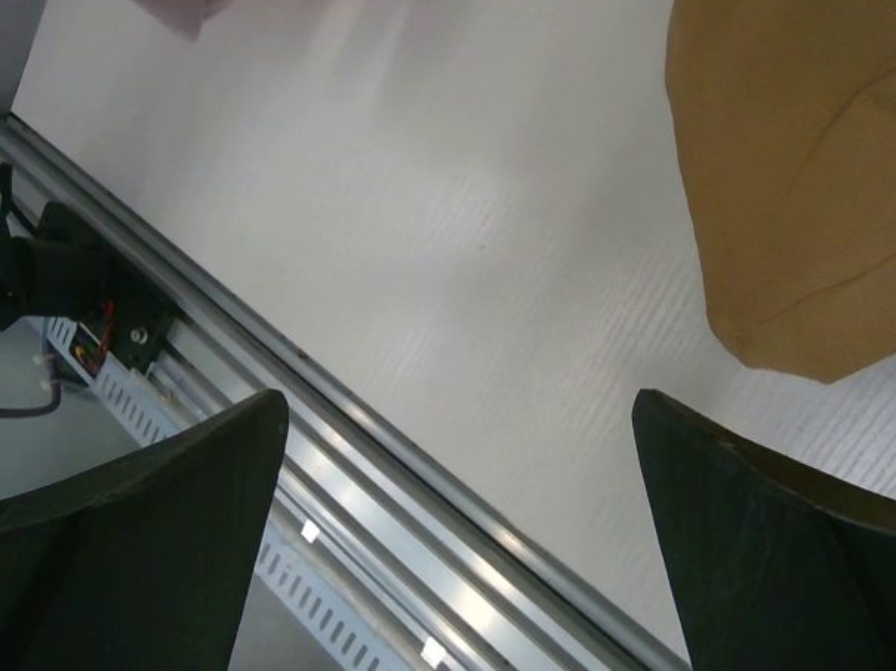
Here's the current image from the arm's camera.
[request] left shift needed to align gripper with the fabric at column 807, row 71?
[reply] nope
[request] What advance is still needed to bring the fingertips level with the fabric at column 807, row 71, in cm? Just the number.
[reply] 14.2
